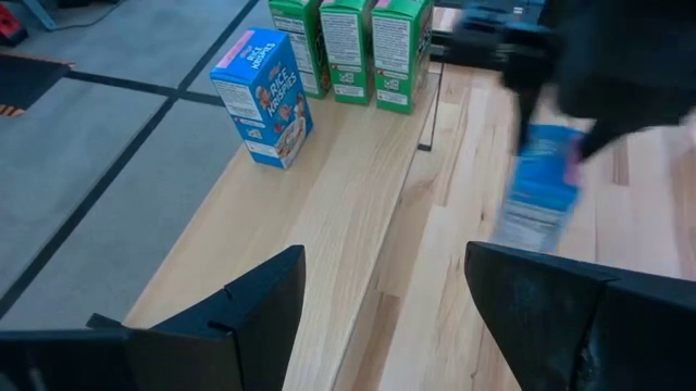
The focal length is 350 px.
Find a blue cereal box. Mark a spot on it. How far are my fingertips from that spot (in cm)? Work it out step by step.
Where the fingertips would meet: at (383, 260), depth: about 11.0 cm
Blue cereal box: at (255, 76), depth: about 29.4 cm
Forward = object depth - fingertip depth = 29.4 - 11.0 = 18.4 cm
Right of the fingertips: about -9.1 cm
Down from the fingertips: about -12.2 cm
Total distance = sqrt(forward^2 + right^2 + down^2) = sqrt(18.4^2 + (-9.1)^2 + (-12.2)^2) = 23.9 cm
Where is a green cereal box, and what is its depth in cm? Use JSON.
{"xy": [302, 27], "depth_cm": 36.3}
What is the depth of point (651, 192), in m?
0.494
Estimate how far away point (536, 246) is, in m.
0.293
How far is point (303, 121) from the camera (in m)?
0.392
